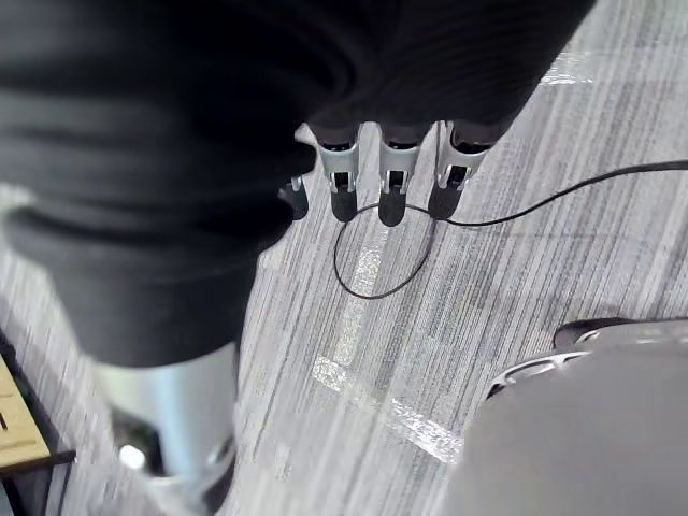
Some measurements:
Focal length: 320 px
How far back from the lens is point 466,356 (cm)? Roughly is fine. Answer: 63 centimeters
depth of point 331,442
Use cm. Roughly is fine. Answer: 76 centimeters
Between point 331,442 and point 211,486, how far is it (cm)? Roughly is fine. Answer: 77 centimeters
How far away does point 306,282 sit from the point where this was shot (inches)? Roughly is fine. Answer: 32 inches
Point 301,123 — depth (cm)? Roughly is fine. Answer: 7 centimeters
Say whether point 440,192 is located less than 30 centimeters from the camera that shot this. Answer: Yes
